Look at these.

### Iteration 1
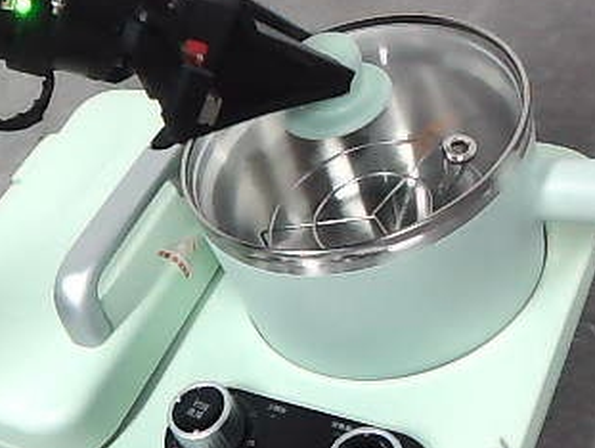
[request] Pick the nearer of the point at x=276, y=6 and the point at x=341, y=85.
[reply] point at x=341, y=85
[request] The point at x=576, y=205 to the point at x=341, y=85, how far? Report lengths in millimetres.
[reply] 109
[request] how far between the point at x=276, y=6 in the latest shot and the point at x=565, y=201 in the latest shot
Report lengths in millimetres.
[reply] 463

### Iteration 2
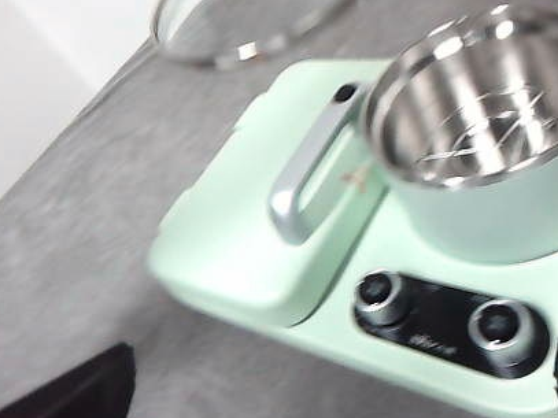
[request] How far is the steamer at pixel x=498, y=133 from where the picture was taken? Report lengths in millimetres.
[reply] 397
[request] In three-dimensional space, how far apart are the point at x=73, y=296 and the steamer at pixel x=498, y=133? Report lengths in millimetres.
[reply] 486

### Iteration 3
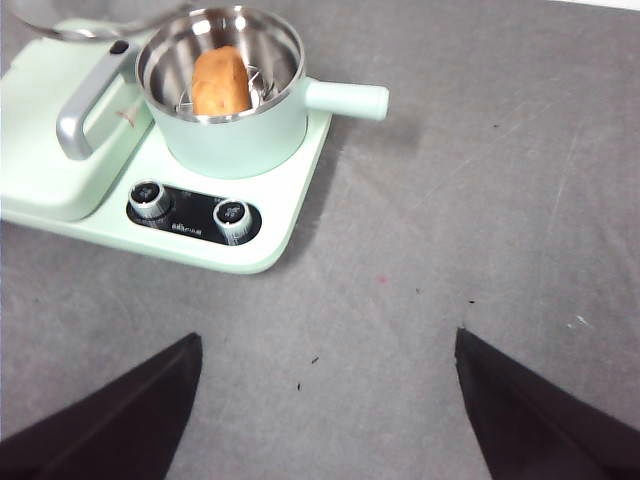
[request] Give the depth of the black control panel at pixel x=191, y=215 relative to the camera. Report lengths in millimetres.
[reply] 436
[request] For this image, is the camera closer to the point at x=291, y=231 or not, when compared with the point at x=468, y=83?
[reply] yes
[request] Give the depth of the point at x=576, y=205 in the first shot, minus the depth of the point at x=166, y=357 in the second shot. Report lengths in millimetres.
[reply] -186

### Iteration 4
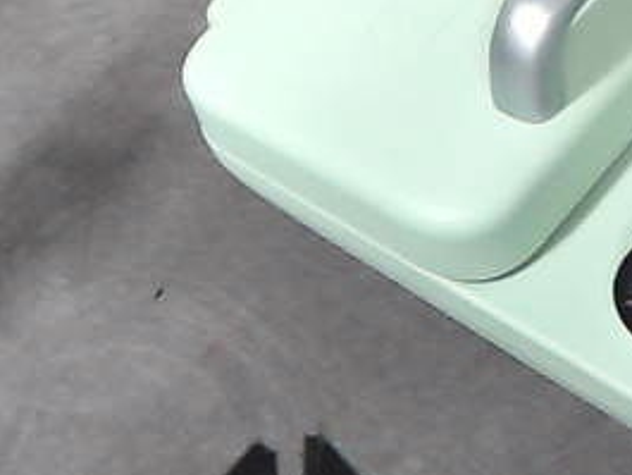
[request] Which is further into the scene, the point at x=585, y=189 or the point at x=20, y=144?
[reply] point at x=20, y=144
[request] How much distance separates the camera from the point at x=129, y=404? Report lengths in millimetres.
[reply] 453
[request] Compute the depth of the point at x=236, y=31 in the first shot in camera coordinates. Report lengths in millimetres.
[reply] 340
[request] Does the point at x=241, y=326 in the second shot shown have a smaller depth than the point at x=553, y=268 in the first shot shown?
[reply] no
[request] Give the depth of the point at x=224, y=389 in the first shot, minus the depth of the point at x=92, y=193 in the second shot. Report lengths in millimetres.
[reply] -403
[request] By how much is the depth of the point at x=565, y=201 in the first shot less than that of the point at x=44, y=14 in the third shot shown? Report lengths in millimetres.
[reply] 324
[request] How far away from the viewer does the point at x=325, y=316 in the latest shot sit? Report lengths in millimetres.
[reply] 447
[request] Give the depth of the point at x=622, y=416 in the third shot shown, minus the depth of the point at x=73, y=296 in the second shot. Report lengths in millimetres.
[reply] -296
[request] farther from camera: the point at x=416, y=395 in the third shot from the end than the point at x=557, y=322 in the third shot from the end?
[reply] yes
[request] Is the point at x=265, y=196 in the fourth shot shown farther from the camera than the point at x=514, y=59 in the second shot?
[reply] yes
